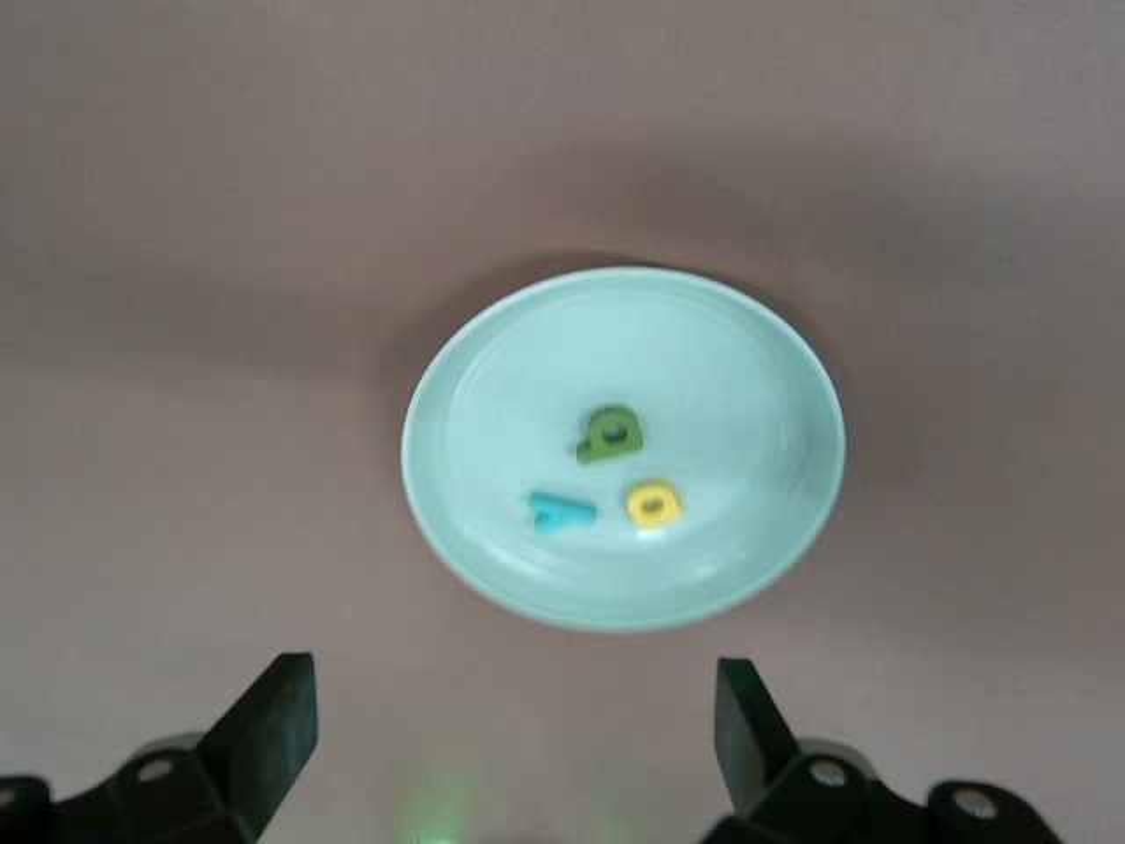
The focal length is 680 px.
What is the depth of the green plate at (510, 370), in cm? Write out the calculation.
Actual size ≈ 19.6 cm
Edge pixels: (401, 449), (844, 449)
Apparent size = 844 - 401 = 443 px
Distance from the camera = focal length * actual size / apparent size = 680 * 19.6 / 443 = 30.1 cm
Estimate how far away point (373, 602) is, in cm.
39.2
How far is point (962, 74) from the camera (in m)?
0.242
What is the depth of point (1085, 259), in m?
0.276
